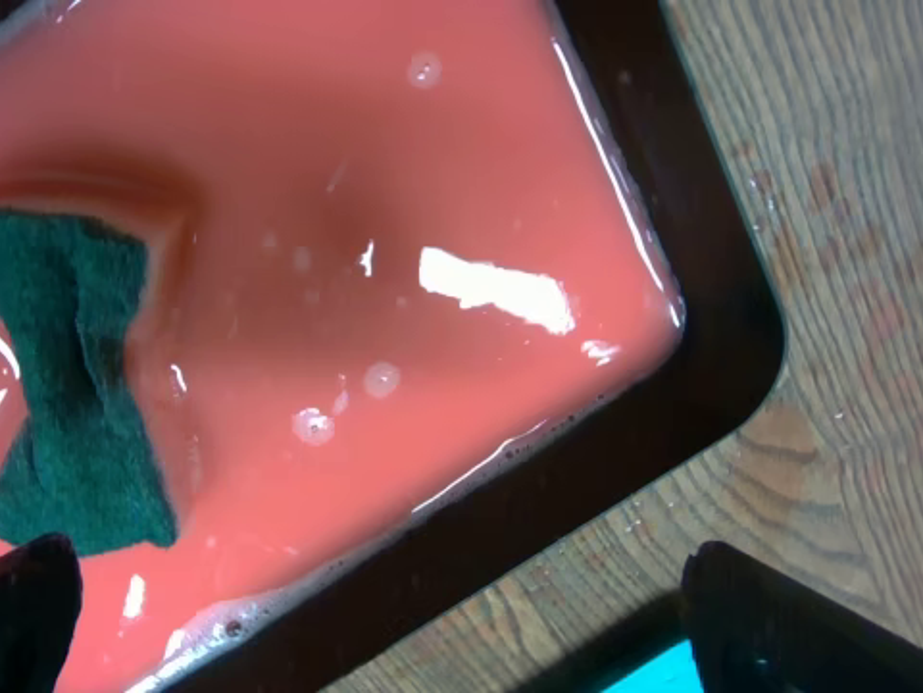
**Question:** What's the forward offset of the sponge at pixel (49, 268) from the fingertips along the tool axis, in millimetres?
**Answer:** Roughly 62 mm.

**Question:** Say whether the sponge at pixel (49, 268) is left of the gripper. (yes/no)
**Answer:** yes

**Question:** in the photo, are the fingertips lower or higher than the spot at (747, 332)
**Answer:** Lower.

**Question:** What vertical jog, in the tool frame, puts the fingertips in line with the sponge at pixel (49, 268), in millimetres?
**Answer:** 27 mm up.

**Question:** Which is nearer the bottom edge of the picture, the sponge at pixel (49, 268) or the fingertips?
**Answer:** The fingertips.

